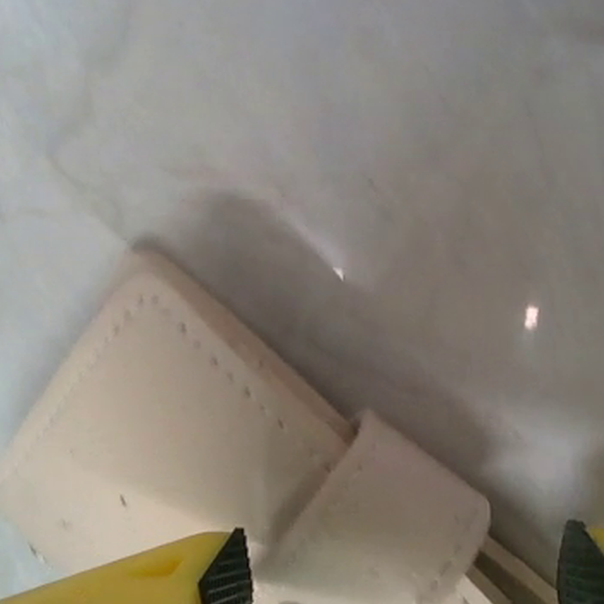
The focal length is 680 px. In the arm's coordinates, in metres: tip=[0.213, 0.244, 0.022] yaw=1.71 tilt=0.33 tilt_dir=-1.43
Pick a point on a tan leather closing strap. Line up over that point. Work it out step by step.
Tan leather closing strap: pixel (386, 515)
Where the gripper would land: (405, 562)
Error right in the image ≈ -0.003 m
Error up in the image ≈ 0.006 m
Image right, in the arm's axes = (cos(yaw), sin(yaw)) = (cos(1.71), sin(1.71)) = (-0.139, 0.990)
Image up, in the arm's axes = (-sin(yaw), cos(yaw)) = (-0.990, -0.139)
Move = error right * image right + error up * image up = -0.003 * (-0.139, 0.990) + 0.006 * (-0.990, -0.139) = (-0.006, -0.004) m
New position = tip + move = (0.213, 0.244) + (-0.006, -0.004) = (0.207, 0.240) m
Length of the move = sqrt((-0.006)^2 + (-0.004)^2) = 0.007 m
Already lined up (within 0.02 m)? 0.007 < 0.02, so yes
